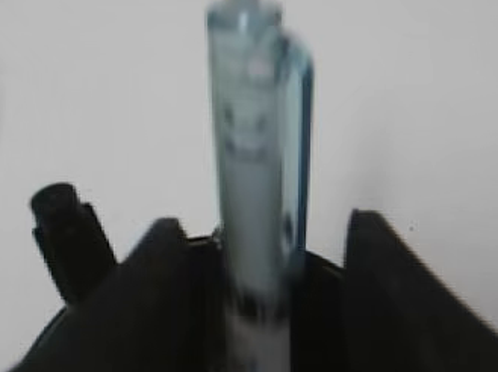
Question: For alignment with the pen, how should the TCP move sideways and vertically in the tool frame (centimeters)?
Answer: 0.1 cm to the right and 1.9 cm up

